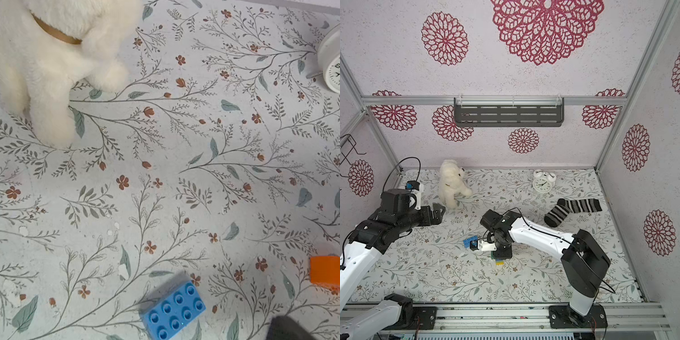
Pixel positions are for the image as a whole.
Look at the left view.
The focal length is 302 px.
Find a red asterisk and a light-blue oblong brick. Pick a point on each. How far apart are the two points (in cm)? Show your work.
Red asterisk: at (337, 275), depth: about 36.2 cm
Light-blue oblong brick: at (173, 311), depth: about 31.5 cm
Difference in the image plane: about 20.5 cm
Depth difference = 36.2 - 31.5 = 4.7 cm
Straight-line distance = sqrt(difference in the image plane^2 + depth difference^2) = sqrt(20.5^2 + 4.7^2) = 21.0 cm
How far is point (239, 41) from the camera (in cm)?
49.8
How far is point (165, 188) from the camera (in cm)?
37.7
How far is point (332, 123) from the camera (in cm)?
48.3
